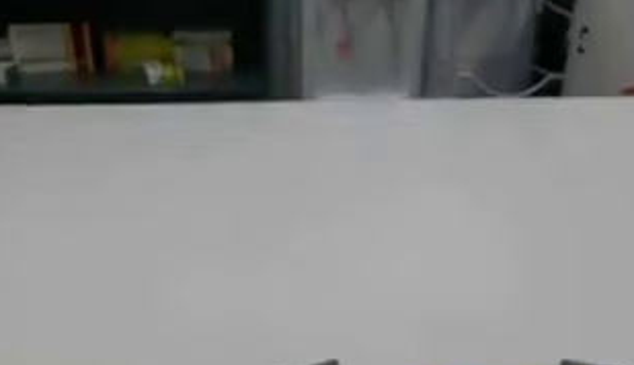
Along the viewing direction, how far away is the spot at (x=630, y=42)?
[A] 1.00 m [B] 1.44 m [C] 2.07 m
C
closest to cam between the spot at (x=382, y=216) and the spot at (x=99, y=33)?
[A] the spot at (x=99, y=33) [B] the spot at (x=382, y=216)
B
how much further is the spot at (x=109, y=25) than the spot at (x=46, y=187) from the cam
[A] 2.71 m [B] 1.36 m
B
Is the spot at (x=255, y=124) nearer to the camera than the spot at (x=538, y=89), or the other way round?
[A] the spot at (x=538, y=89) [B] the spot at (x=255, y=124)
B
